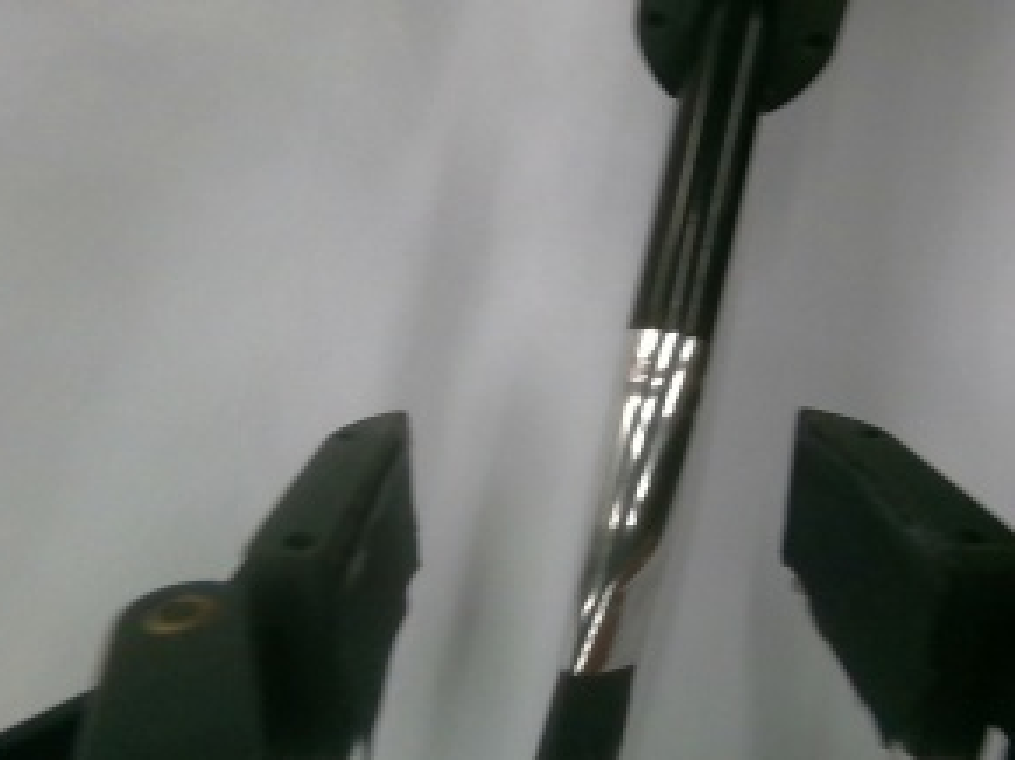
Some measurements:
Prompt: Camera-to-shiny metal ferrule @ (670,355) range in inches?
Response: ~4.1 inches

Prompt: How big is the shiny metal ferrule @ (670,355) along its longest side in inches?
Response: ~1.9 inches

